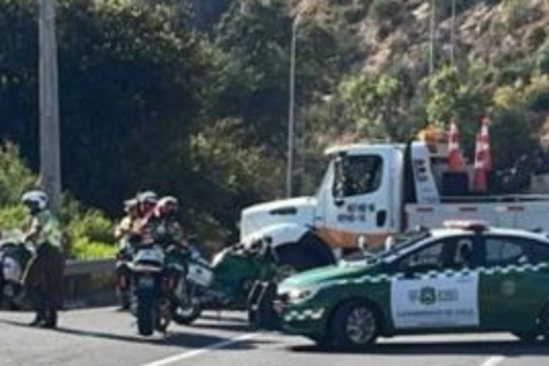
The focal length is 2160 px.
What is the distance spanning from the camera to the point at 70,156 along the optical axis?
52319 millimetres

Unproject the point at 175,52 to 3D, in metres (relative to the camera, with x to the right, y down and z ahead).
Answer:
(-2.46, -3.24, 53.51)

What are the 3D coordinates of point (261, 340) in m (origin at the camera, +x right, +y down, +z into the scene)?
(-0.16, 1.90, 26.12)

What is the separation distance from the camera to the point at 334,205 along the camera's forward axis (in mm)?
33070

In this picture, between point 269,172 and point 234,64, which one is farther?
point 234,64

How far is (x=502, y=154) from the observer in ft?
199

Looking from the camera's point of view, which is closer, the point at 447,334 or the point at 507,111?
the point at 447,334

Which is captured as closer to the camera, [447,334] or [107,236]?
[447,334]

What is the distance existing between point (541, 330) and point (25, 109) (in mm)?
28921

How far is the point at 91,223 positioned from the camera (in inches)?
1760

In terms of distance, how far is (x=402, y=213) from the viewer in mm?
32466

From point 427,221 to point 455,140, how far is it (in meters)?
2.12

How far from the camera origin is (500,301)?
24.9 meters

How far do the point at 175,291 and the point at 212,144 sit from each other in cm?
2889

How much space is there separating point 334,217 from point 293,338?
666cm

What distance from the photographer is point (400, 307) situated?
24742mm

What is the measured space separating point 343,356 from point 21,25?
30881 millimetres

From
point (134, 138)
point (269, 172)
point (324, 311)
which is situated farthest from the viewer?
point (269, 172)

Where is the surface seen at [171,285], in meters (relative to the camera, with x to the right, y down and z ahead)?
(-1.25, 1.23, 26.12)

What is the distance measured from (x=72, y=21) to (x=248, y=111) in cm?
2664

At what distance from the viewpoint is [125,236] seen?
2764cm

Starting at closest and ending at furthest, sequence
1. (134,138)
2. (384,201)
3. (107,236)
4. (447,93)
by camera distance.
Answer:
(384,201)
(107,236)
(134,138)
(447,93)

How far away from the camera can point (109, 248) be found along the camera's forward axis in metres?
41.9
